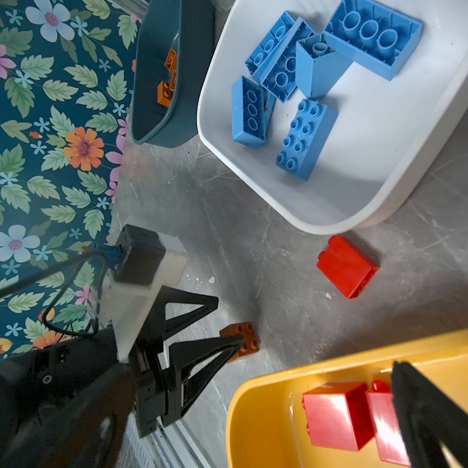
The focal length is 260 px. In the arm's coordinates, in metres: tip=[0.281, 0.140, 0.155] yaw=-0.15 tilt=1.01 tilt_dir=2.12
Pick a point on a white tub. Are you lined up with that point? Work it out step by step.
White tub: pixel (397, 121)
Where the gripper would land if lowered vertically: (395, 333)
Gap right in the picture ≈ 0.021 m
Gap up in the picture ≈ 0.150 m
Picture right, in the arm's axes = (cos(yaw), sin(yaw)) = (cos(-0.15), sin(-0.15)) = (0.989, -0.149)
Picture up, in the arm's axes = (-sin(yaw), cos(yaw)) = (0.149, 0.989)
Move = gap right × picture right + gap up × picture up = 0.021 × (0.989, -0.149) + 0.150 × (0.149, 0.989) = (0.043, 0.145) m
New position = tip + move = (0.281, 0.140) + (0.043, 0.145) = (0.324, 0.285) m
Distance to move = √(0.043² + 0.145²) = 0.151 m
Lined up (within 0.02 m)? 0.151 ≥ 0.02, so no
